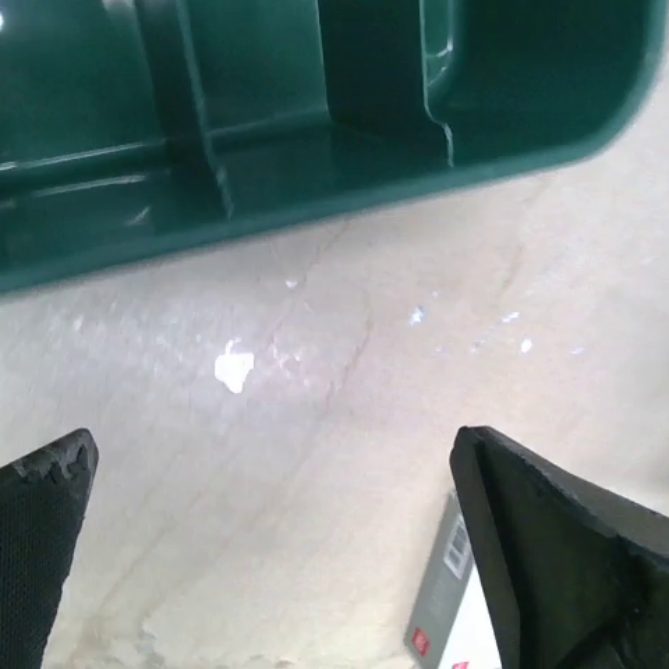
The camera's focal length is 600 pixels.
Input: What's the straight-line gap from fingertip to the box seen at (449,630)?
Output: ~23.1 centimetres
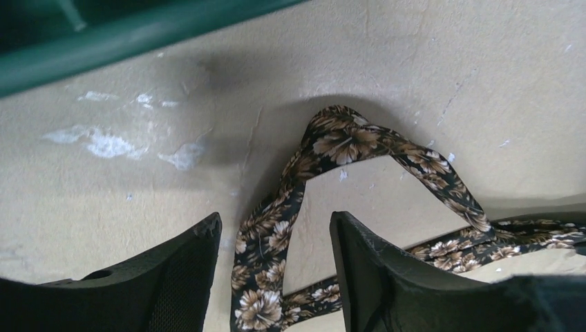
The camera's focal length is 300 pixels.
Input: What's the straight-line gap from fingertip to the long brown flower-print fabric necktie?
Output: ~4.9 centimetres
